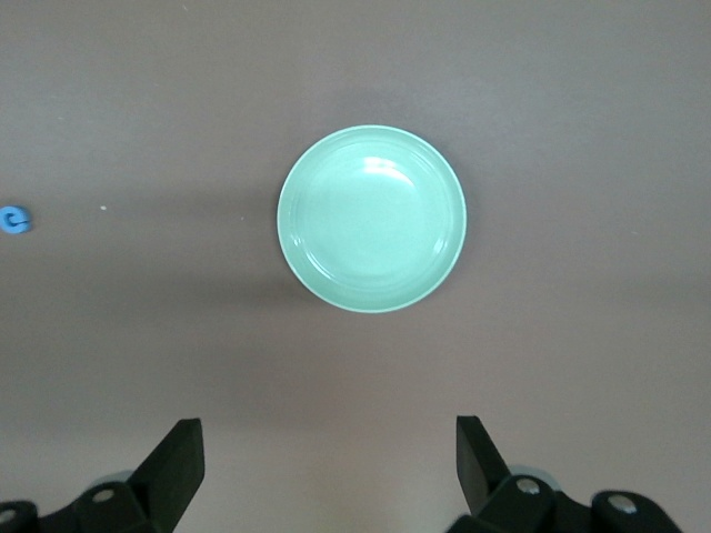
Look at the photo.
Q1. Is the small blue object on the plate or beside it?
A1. The small blue object is on the grey surface, off to the left of the plate.

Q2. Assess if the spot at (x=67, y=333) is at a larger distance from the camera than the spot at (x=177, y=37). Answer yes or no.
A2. Yes

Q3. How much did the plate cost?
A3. The photo doesn't show the plate's price, so I can't tell.

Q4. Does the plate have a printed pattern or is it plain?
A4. Plain, with no printed pattern

